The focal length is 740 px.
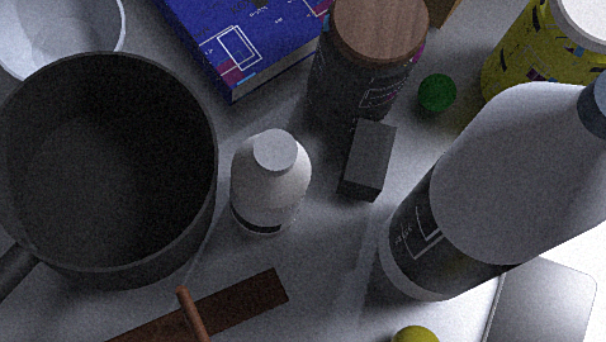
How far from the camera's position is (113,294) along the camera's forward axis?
0.59 metres

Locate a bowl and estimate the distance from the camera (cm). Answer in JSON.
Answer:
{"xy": [53, 18], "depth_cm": 65.4}

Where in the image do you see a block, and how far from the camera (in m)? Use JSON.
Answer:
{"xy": [367, 160], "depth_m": 0.609}

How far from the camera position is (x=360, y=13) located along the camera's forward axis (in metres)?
0.54

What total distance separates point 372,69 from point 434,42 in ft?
0.56

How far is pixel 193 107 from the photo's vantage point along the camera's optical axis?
0.57 meters

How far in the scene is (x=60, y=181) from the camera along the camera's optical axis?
2.000 feet

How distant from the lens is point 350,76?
55.8 centimetres

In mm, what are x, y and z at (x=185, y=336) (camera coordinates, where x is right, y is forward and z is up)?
(-93, 573, -131)

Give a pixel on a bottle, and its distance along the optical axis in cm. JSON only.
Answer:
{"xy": [268, 183], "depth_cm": 51.2}

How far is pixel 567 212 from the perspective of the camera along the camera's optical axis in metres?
0.39

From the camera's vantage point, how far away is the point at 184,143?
2.075ft

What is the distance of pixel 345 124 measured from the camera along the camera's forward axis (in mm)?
638

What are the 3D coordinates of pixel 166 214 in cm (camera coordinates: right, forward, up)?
(-11.4, 61.1, -3.6)
